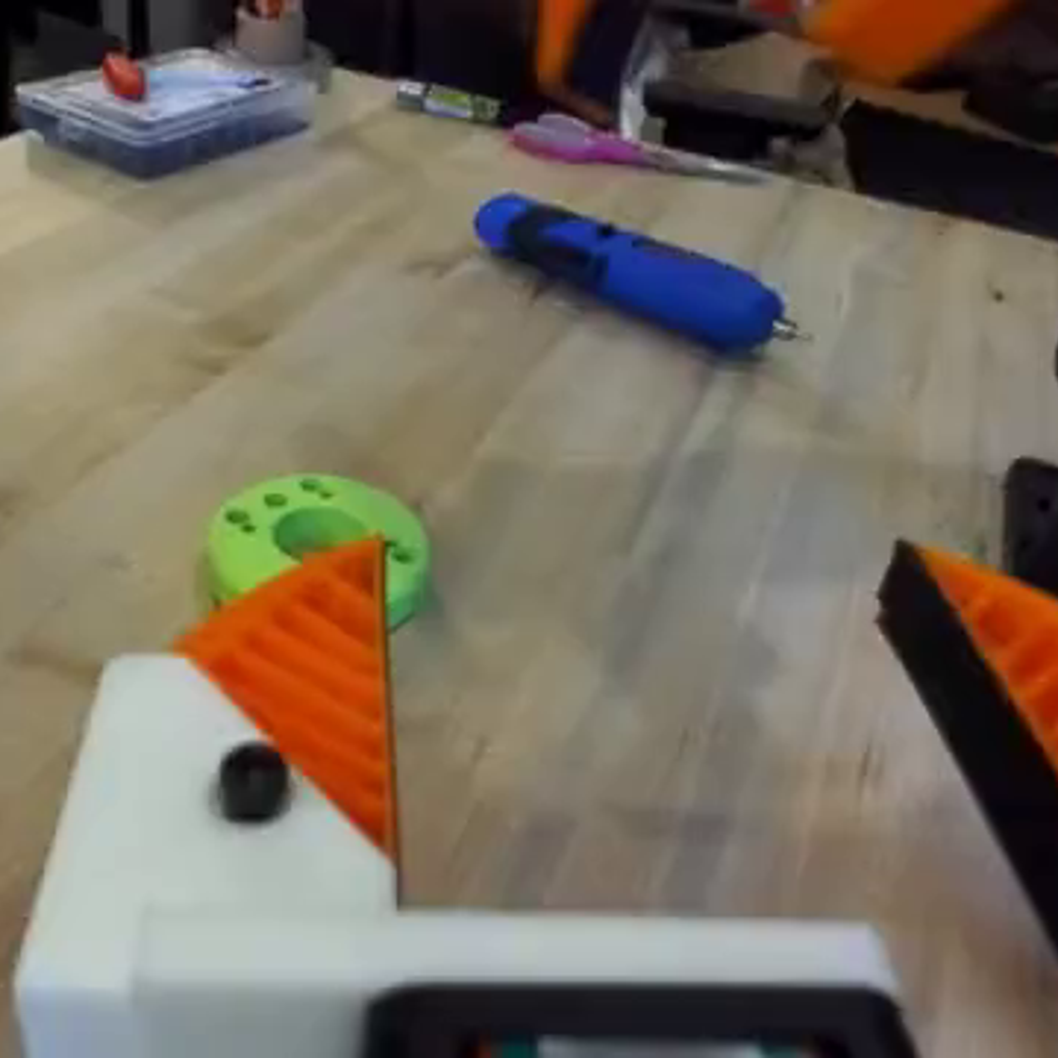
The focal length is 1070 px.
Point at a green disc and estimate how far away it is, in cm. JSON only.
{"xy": [295, 515], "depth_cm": 43.5}
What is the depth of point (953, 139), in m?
1.789
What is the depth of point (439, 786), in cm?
35.8
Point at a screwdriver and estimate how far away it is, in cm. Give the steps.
Position in the image: (686, 292)
Endpoints: (479, 208), (798, 336)
Apparent size = √((798 - 479)² + (336 - 208)²) = 344 px
True size ≈ 21.6 cm
Depth = focal length × true size / apparent size = 1070 × 21.6 / 344 = 67.2 cm
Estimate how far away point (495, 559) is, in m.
0.456
